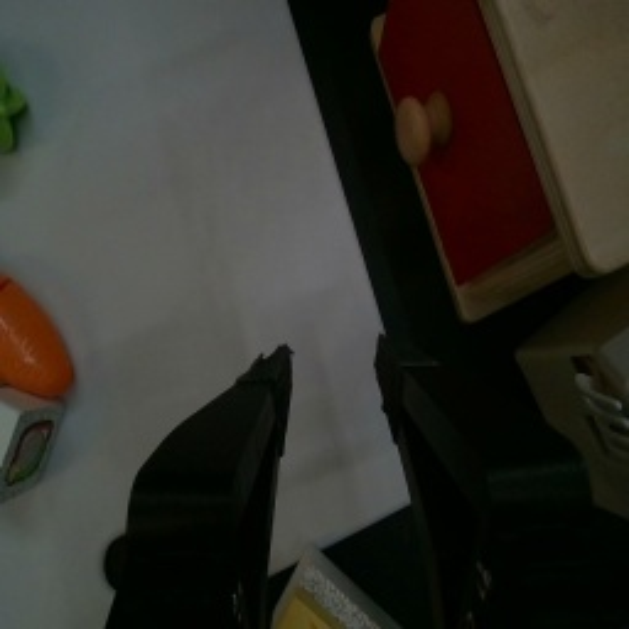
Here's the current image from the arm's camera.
Estimate how far from the lens the spot at column 138, row 509 is.
7.0 centimeters

Could you figure out which of the spot at column 463, row 443 and the spot at column 20, row 82 is farther away?
the spot at column 20, row 82

So how far away from us is the spot at column 244, row 288 in this picture?
22.5 centimeters

What's the z-distance of the spot at column 114, row 278 from the camera?
22.1 centimeters

How far away does the spot at column 121, row 141 sit from the point where this was shot?
23.2 centimeters

Please compute the straight-line distance between the spot at column 138, row 509 and the spot at column 20, row 82.
26.5 centimeters

How far is the spot at column 104, row 121 from where the picture was taken?
23.3 centimeters

